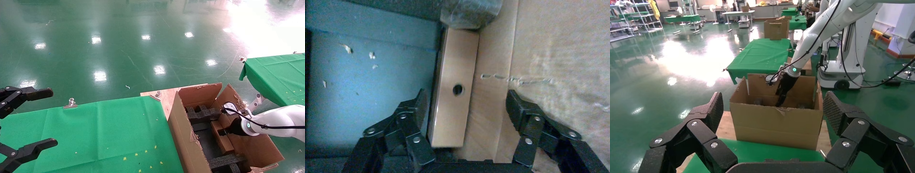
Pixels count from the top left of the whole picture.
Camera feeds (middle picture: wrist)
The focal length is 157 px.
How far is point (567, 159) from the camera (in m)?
0.091
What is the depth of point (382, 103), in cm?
23.9
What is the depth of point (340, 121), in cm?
22.7
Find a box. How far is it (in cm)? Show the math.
Position in the image: (452, 101)
Endpoints: (444, 147), (461, 30)
Apparent size = sqrt((461 - 444)**2 + (147 - 30)**2) = 118 px
Physical size ~ 16.5 cm
Depth = focal length * physical size / apparent size = 157 * 16.5 / 118 = 22.0 cm
